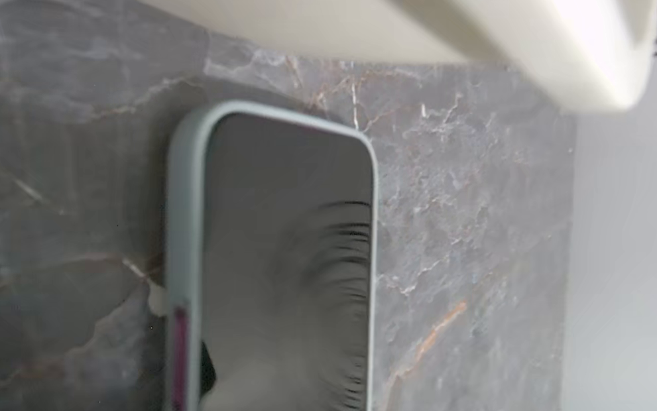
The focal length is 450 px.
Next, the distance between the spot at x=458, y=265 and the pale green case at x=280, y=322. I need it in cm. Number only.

13.3

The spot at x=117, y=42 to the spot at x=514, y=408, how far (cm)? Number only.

32.0

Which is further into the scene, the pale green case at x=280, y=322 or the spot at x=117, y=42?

pale green case at x=280, y=322

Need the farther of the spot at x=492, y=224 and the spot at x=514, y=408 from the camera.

spot at x=514, y=408

